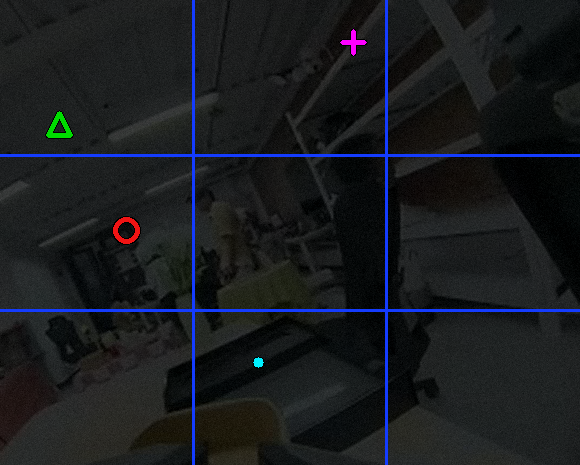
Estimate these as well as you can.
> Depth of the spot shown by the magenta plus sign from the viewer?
around 1.96 m
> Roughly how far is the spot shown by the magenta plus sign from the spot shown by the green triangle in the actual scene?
around 2.86 m
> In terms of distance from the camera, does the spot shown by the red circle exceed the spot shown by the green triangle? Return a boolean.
true
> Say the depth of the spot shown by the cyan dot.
around 0.42 m
